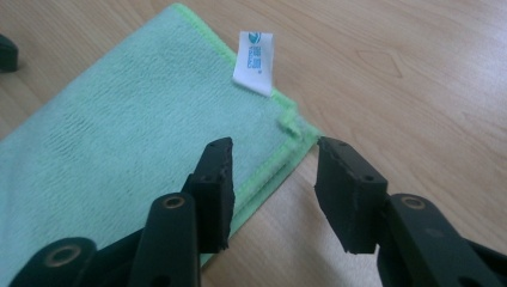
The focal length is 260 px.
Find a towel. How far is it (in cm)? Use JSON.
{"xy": [103, 152], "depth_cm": 13.0}
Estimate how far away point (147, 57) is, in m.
0.145
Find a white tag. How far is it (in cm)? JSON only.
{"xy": [252, 75], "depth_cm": 14.4}
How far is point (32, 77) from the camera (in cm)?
16.8
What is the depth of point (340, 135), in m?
0.139
